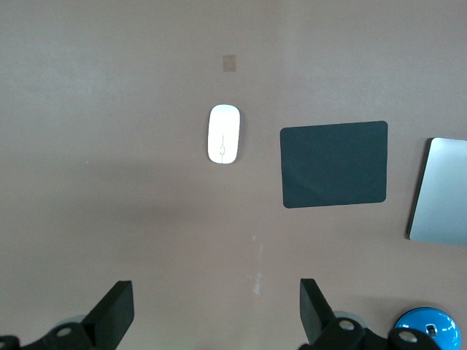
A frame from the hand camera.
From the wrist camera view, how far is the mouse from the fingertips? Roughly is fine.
0.42 metres
